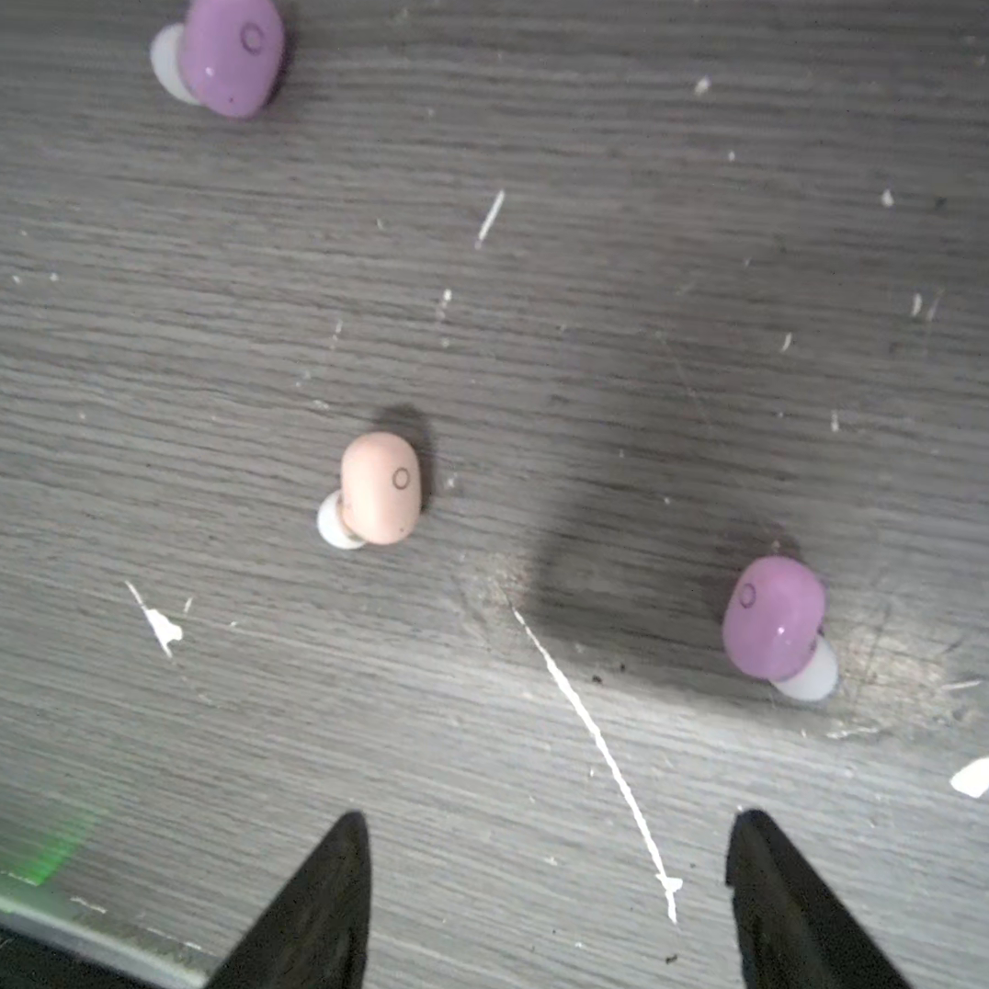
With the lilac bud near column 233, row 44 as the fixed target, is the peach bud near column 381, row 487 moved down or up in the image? up
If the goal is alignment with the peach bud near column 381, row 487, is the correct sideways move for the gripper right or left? left
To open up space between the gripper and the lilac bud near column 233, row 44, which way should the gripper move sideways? right
